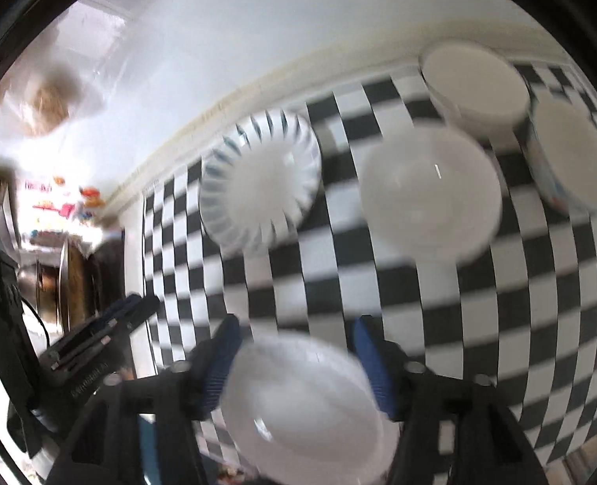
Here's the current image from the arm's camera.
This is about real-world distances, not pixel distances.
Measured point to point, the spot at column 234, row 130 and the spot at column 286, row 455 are 41 centimetres apart.
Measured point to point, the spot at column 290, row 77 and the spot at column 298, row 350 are 30 centimetres apart.
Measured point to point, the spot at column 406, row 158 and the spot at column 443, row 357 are 18 centimetres apart.
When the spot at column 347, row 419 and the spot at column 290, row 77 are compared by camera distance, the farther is the spot at column 290, row 77.
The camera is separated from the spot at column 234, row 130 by 30 centimetres.
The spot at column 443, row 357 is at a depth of 17 centimetres.
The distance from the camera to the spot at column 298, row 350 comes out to 19 centimetres.
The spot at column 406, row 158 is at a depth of 20 centimetres.
